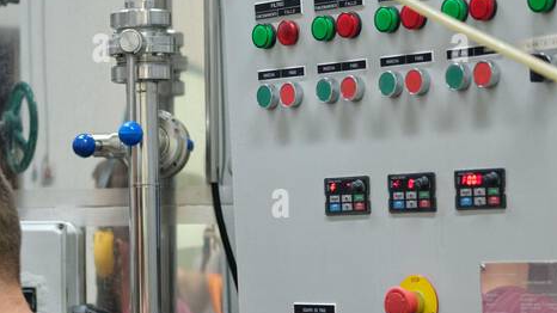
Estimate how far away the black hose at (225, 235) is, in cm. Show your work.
Edge pixels: (214, 181), (237, 290)
Actual size: about 18.7 cm
Apparent size = sqrt((237 - 214)^2 + (290 - 181)^2) = 111 px
Focal length: about 1770 px
Distance = focal length * actual size / apparent size = 1770 * 18.7 / 111 = 298.2 cm
